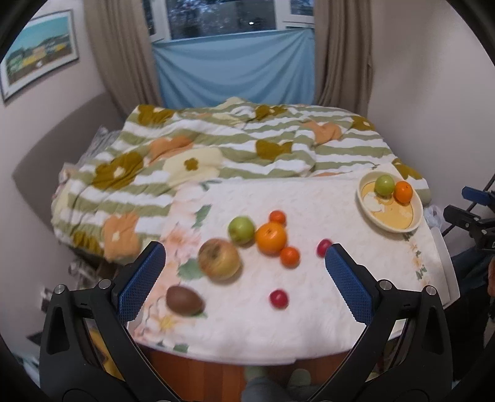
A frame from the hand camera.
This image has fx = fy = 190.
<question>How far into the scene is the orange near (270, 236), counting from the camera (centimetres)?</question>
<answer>32.2 cm</answer>
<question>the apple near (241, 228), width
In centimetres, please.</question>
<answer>5.0 cm</answer>
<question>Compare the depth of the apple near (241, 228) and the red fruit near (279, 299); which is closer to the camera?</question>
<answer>the red fruit</answer>
